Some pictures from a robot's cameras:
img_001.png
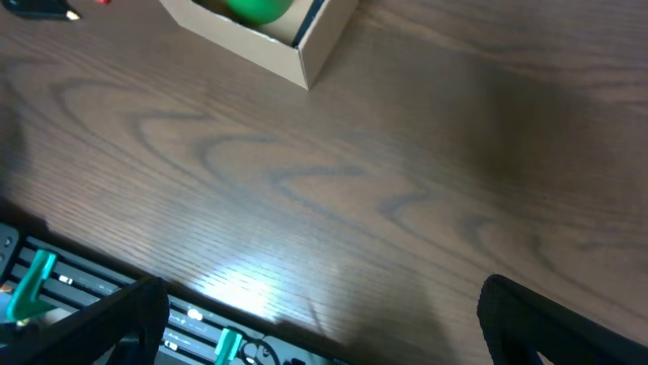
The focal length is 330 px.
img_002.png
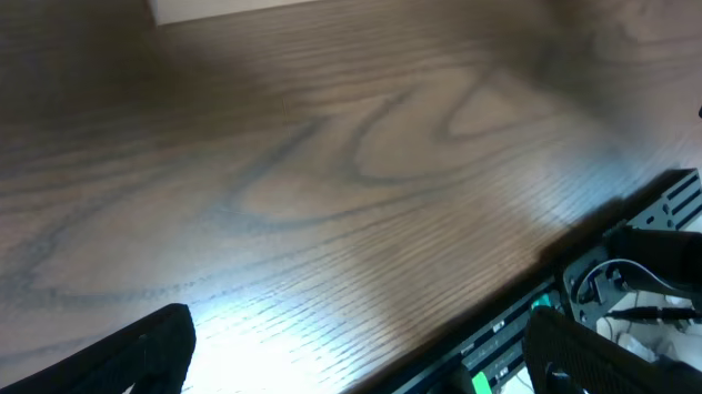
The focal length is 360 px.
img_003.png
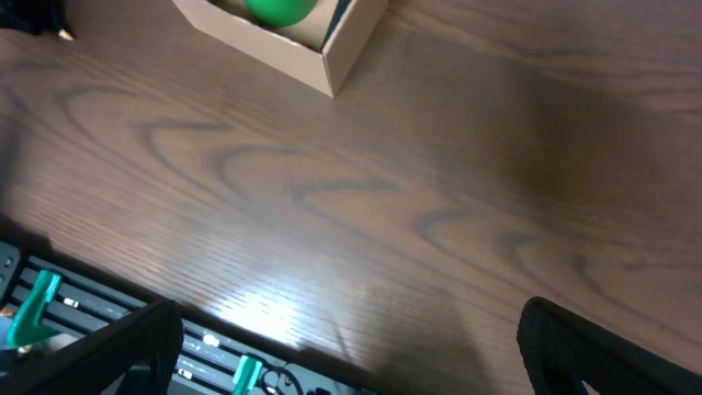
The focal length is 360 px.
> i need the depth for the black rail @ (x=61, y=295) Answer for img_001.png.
Roughly 370 mm
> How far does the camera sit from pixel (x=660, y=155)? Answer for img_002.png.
Roughly 455 mm
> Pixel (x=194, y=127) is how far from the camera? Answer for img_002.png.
Roughly 234 mm
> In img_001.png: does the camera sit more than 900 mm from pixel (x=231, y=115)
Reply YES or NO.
NO
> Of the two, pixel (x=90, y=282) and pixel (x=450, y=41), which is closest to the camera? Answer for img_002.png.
Pixel (x=90, y=282)
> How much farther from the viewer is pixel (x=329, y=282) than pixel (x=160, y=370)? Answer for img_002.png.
Roughly 184 mm
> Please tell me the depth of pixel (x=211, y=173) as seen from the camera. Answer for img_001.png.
Roughly 397 mm
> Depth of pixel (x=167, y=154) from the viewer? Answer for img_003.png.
Roughly 405 mm
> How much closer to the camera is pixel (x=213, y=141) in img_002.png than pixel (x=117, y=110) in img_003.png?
175 mm
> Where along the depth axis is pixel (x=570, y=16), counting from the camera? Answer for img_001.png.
Roughly 401 mm
